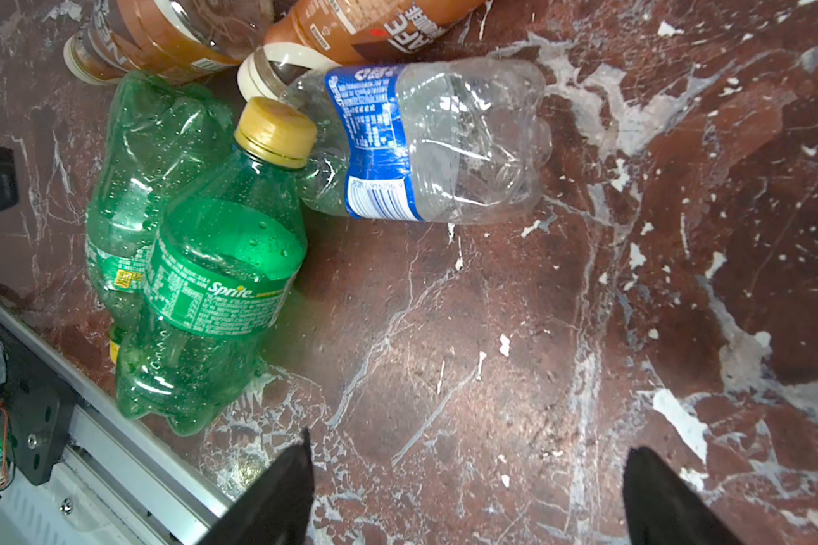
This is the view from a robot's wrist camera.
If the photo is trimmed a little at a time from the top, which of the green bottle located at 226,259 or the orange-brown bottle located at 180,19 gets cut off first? The orange-brown bottle.
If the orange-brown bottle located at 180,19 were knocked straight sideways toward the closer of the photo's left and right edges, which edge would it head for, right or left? Left.
